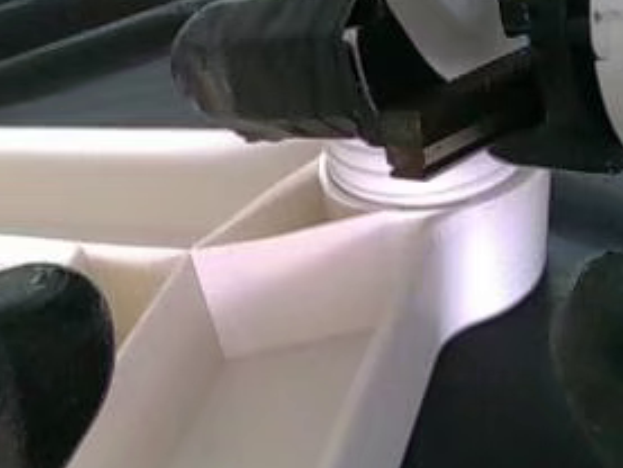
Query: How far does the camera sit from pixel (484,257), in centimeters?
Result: around 23.5cm
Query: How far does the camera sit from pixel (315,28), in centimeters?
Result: around 16.6cm
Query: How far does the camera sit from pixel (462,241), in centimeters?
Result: around 22.9cm
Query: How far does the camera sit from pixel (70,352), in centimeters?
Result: around 8.6cm
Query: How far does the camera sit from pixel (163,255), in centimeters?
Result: around 23.2cm
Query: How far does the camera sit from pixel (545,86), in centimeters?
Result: around 16.5cm
